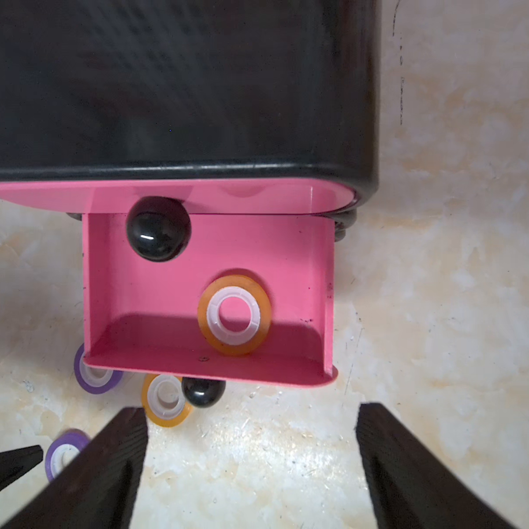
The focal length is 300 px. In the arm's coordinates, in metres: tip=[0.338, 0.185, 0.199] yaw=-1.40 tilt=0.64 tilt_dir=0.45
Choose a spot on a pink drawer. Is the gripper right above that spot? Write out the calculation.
Pink drawer: pixel (151, 293)
Spot straight below the gripper: (279, 367)
Error right in the picture ≈ -0.102 m
Error up in the picture ≈ 0.045 m
Picture right, in the arm's axes = (cos(yaw), sin(yaw)) = (cos(-1.40), sin(-1.40)) = (0.170, -0.985)
Picture up, in the arm's axes = (-sin(yaw), cos(yaw)) = (0.985, 0.170)
Move = error right × picture right + error up × picture up = -0.102 × (0.170, -0.985) + 0.045 × (0.985, 0.170) = (0.027, 0.108) m
Target = tip + move = (0.338, 0.185) + (0.027, 0.108) = (0.365, 0.293) m
Distance to move = √(0.027² + 0.108²) = 0.111 m
Lined up (within 0.02 m)? 0.111 ≥ 0.02, so no
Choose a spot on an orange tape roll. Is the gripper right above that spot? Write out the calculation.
Orange tape roll: pixel (233, 316)
Spot straight below the gripper: (279, 367)
Error right in the picture ≈ -0.036 m
Error up in the picture ≈ 0.029 m
Picture right, in the arm's axes = (cos(yaw), sin(yaw)) = (cos(-1.40), sin(-1.40)) = (0.170, -0.985)
Picture up, in the arm's axes = (-sin(yaw), cos(yaw)) = (0.985, 0.170)
Move = error right × picture right + error up × picture up = -0.036 × (0.170, -0.985) + 0.029 × (0.985, 0.170) = (0.022, 0.040) m
Target = tip + move = (0.338, 0.185) + (0.022, 0.040) = (0.360, 0.225) m
Distance to move = √(0.022² + 0.040²) = 0.046 m
Lined up (within 0.02 m)? 0.046 ≥ 0.02, so no
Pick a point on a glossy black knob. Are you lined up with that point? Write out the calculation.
Glossy black knob: pixel (159, 229)
Spot straight below the gripper: (279, 367)
Error right in the picture ≈ -0.048 m
Error up in the picture ≈ 0.068 m
Picture right, in the arm's axes = (cos(yaw), sin(yaw)) = (cos(-1.40), sin(-1.40)) = (0.170, -0.985)
Picture up, in the arm's axes = (-sin(yaw), cos(yaw)) = (0.985, 0.170)
Move = error right × picture right + error up × picture up = -0.048 × (0.170, -0.985) + 0.068 × (0.985, 0.170) = (0.059, 0.059) m
Target = tip + move = (0.338, 0.185) + (0.059, 0.059) = (0.397, 0.244) m
Distance to move = √(0.059² + 0.059²) = 0.083 m
Lined up (within 0.02 m)? 0.083 ≥ 0.02, so no
